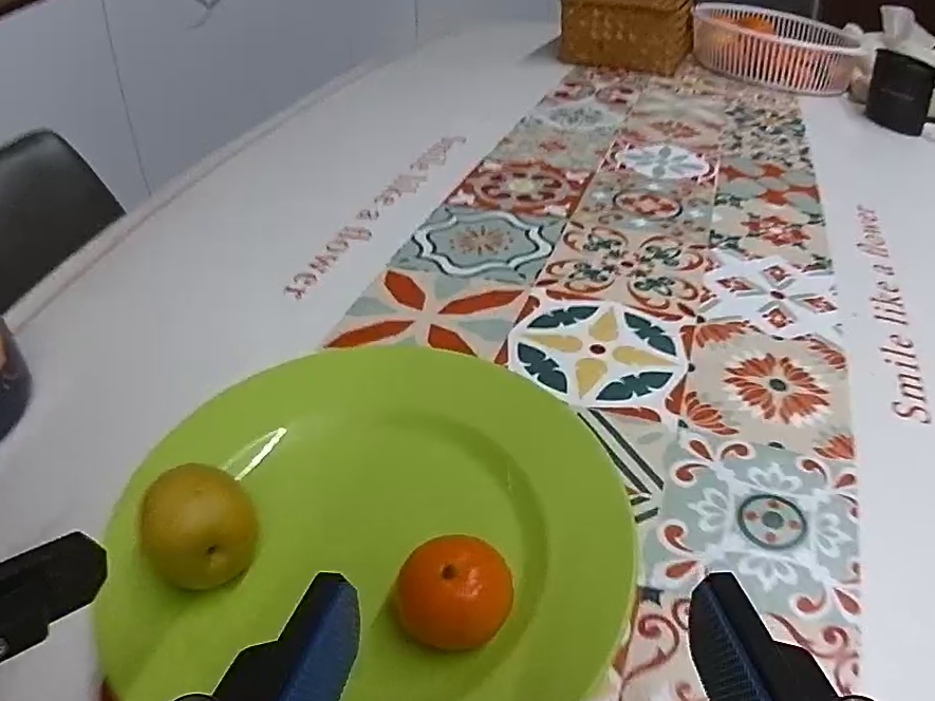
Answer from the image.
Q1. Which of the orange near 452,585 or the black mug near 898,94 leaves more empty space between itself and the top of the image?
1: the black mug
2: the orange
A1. 2: the orange

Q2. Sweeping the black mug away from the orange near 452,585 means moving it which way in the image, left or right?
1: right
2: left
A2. 1: right

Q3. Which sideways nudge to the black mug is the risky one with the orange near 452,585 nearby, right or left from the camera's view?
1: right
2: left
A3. 2: left

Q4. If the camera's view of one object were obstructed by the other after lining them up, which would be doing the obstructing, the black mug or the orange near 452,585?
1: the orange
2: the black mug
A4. 1: the orange

